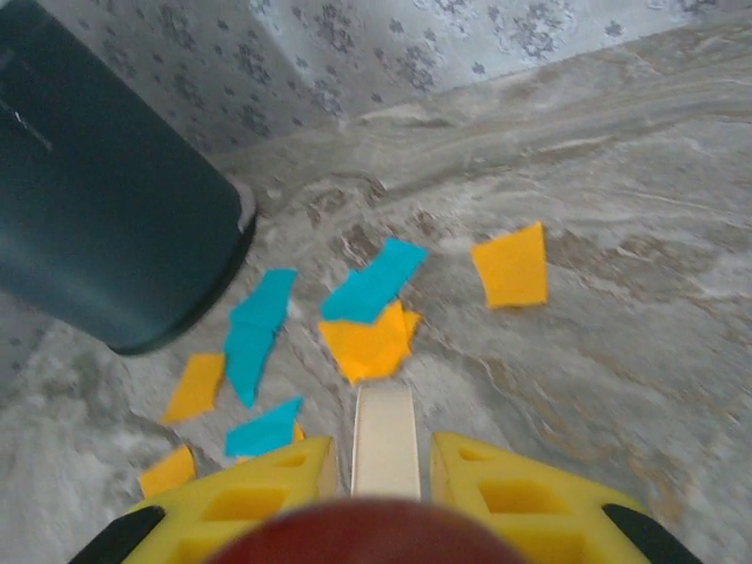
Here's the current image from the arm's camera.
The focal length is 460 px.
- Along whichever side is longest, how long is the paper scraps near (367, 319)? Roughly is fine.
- 9 centimetres.
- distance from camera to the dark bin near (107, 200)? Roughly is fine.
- 38 centimetres.
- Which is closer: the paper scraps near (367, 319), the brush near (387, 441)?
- The brush.
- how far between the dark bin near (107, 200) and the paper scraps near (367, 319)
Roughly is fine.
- 24 centimetres.
